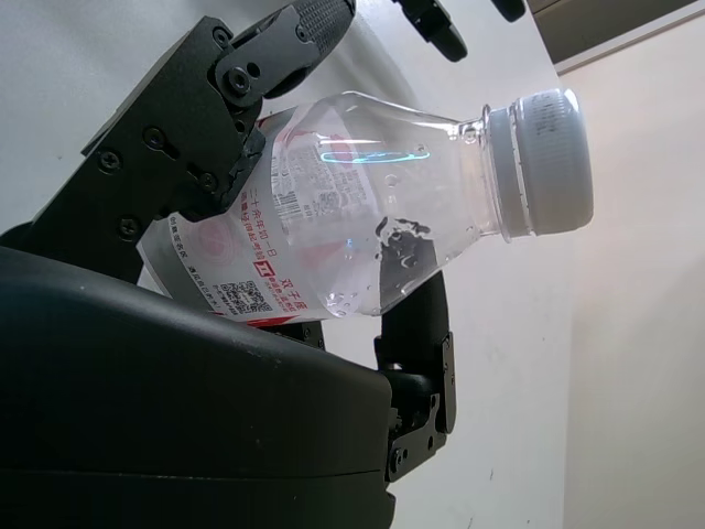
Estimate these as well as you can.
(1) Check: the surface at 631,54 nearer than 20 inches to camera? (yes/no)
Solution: No.
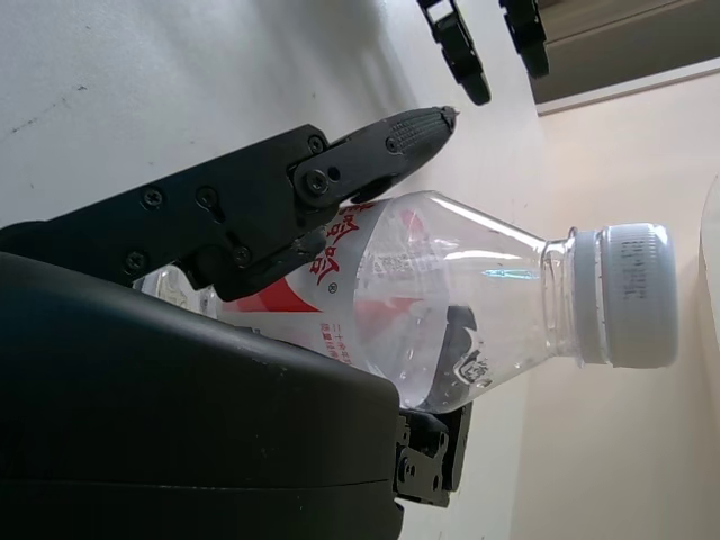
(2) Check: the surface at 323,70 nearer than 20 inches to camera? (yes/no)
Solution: Yes.
